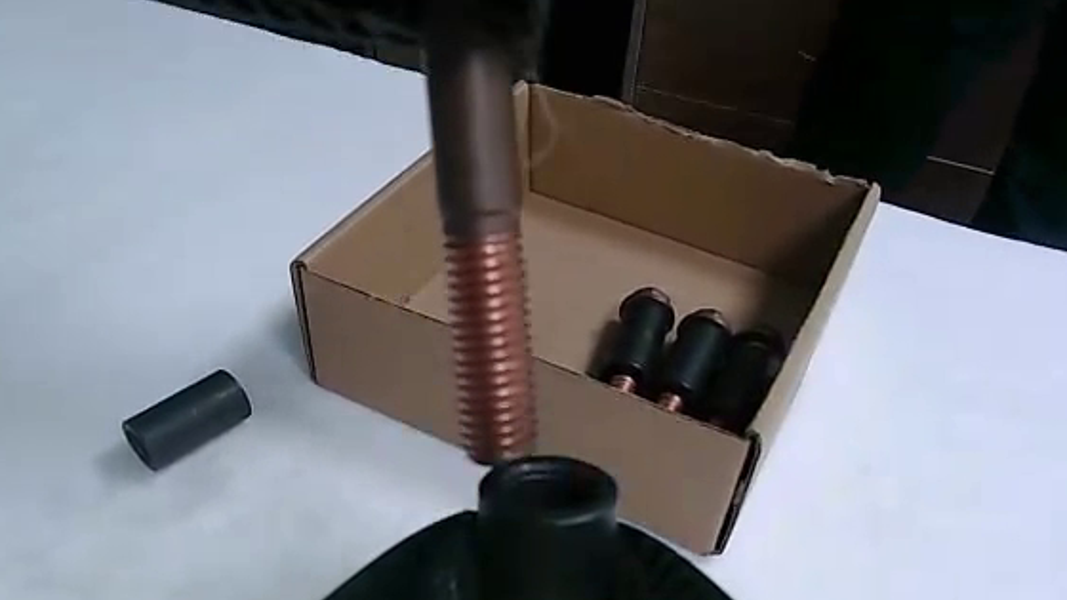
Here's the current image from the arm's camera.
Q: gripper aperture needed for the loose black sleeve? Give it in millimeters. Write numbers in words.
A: Eighteen millimetres
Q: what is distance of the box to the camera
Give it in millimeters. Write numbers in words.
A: Two hundred fifty-five millimetres
